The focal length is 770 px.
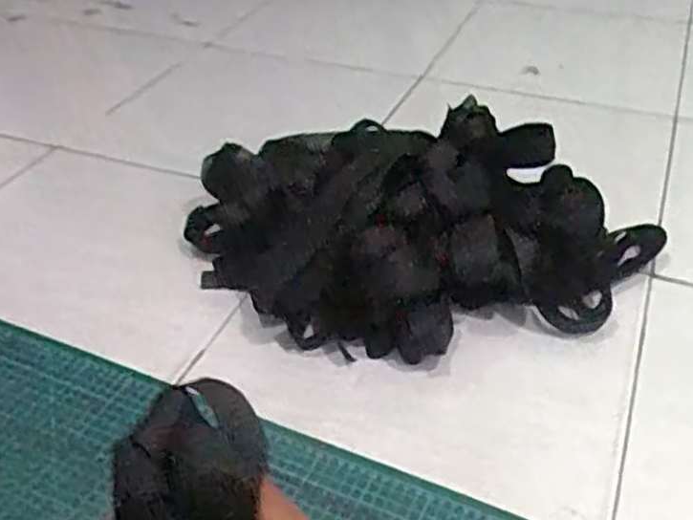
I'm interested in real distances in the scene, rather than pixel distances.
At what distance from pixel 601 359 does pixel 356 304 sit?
0.797 feet

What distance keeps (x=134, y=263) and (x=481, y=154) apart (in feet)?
1.309

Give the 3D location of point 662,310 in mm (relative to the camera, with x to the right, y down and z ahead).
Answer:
(328, 52, 778)

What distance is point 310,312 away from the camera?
2.496ft

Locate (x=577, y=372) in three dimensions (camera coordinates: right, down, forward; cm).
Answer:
(21.8, 10.6, 71.0)

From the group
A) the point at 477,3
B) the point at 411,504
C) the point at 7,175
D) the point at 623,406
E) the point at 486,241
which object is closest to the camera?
the point at 411,504

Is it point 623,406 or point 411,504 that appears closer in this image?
point 411,504

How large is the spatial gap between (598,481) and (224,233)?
45.7 centimetres

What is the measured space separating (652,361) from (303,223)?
369 mm

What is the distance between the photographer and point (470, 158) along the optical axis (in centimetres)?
82.0

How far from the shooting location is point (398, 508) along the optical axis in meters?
0.605

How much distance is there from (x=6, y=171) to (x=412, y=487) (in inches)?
29.13

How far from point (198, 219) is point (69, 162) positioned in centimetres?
26.4

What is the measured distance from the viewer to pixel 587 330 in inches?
29.74

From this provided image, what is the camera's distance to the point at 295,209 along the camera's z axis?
80.4 cm

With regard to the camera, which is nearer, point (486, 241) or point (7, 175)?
point (486, 241)

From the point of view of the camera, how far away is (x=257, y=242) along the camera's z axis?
817mm

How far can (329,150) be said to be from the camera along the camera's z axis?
2.660 feet

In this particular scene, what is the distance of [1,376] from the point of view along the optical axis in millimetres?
721

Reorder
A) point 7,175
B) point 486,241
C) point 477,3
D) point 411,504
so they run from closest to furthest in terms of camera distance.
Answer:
point 411,504 → point 486,241 → point 7,175 → point 477,3

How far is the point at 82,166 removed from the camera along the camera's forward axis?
1.023m

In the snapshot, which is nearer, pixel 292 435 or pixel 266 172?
pixel 292 435

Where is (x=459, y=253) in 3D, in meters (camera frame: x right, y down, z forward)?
(0.115, -0.006, 0.779)
